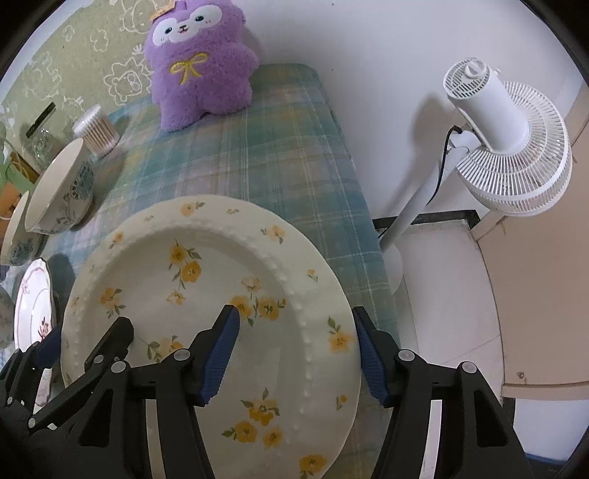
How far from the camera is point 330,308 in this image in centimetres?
10.5

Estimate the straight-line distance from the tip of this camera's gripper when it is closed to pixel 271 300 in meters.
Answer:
0.019

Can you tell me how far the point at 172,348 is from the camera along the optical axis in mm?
122

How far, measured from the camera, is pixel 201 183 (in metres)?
0.184

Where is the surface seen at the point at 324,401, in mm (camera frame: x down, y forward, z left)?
(67, 85, -14)

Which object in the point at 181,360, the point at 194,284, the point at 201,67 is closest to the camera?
the point at 181,360

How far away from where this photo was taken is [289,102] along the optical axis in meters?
0.223

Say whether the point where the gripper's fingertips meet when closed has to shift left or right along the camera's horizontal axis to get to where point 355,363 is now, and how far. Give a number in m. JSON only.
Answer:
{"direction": "right", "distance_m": 0.027}

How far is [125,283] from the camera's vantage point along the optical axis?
0.426ft

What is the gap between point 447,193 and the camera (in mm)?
724

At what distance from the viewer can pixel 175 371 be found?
0.063 metres

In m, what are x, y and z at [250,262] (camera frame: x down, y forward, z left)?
(0.006, 0.126, 0.024)

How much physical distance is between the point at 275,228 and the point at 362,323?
0.068 m

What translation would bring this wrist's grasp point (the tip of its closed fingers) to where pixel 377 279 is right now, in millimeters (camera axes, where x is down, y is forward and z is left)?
(-19, 13, -55)

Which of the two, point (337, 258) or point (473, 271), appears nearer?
point (337, 258)

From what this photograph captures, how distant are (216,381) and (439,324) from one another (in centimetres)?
98.3

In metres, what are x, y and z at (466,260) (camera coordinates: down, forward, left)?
(0.036, 0.853, -0.831)

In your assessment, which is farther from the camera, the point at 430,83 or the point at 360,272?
the point at 430,83

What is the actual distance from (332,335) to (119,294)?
0.482 feet

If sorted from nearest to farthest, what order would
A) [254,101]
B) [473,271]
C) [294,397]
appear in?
[294,397], [254,101], [473,271]

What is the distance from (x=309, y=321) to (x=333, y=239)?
0.069 meters

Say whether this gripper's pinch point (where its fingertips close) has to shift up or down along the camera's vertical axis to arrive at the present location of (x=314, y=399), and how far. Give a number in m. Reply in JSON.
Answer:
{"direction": "down", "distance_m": 0.029}

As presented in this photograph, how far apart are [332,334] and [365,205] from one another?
0.107 meters

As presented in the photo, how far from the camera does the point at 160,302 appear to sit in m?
0.134

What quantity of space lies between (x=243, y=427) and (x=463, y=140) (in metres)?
0.455

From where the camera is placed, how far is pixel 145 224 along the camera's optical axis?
13.3cm

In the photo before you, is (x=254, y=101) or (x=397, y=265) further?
(x=397, y=265)
